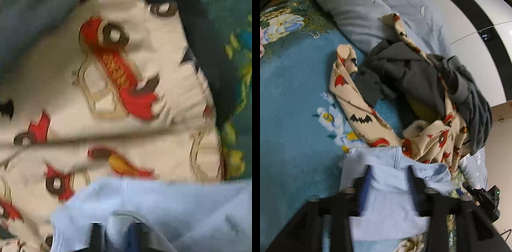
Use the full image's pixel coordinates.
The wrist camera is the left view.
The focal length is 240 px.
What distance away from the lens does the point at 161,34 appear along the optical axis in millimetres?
179

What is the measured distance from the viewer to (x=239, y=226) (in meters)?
0.138

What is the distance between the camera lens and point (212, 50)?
185mm

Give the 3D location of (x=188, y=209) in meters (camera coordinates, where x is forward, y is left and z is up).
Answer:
(0.152, -0.043, -0.055)

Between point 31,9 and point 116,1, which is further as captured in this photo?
point 116,1

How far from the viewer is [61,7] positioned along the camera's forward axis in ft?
0.478

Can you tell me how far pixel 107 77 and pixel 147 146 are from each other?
60 millimetres

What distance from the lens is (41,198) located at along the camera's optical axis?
223 mm

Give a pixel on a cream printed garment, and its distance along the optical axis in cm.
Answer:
(115, 102), 17.1 cm

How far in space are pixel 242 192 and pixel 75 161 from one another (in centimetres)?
13.1

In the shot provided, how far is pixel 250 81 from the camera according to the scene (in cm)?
17.5

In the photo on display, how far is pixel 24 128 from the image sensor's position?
192 millimetres

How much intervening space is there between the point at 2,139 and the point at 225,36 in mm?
217

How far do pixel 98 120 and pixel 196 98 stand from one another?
0.230 feet

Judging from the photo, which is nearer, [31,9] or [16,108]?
[31,9]

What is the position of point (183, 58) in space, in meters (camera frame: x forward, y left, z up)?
(0.164, -0.040, 0.049)

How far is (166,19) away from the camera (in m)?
0.178

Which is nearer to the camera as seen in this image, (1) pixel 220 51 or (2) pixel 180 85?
(2) pixel 180 85
